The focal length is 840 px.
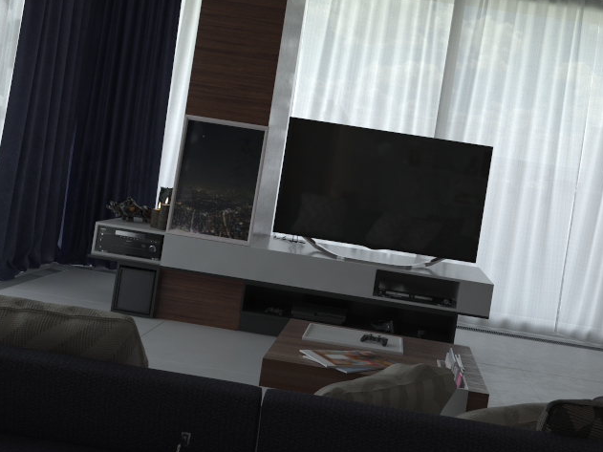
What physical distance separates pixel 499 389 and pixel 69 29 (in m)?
3.77

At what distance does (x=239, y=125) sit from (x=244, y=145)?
0.40 feet

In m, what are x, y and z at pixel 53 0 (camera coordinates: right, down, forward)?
(-1.66, -1.52, 5.71)

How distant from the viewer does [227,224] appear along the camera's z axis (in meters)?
4.95

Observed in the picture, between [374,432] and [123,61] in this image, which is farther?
[123,61]

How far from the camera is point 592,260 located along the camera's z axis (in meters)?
6.23

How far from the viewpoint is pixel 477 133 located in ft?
20.5

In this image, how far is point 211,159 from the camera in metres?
4.95

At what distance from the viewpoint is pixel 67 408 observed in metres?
1.67

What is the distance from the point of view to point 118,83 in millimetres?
6398

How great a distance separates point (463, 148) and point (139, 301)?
2.10m

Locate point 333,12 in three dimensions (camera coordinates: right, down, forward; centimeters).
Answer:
(24, -161, 628)

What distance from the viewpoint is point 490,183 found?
627 centimetres

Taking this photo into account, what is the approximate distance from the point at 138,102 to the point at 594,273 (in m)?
3.66

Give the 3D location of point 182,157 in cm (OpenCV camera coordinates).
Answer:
(-69, -40, 497)

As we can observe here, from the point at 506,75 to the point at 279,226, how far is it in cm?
231

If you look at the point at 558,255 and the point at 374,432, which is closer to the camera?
the point at 374,432

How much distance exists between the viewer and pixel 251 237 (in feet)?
16.2

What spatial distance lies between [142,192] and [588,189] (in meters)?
3.36

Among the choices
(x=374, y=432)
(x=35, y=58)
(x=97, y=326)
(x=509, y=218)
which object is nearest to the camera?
(x=374, y=432)

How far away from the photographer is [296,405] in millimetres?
1608

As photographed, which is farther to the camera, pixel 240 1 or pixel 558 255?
pixel 558 255

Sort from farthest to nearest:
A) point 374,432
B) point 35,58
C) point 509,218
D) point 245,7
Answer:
point 509,218, point 35,58, point 245,7, point 374,432
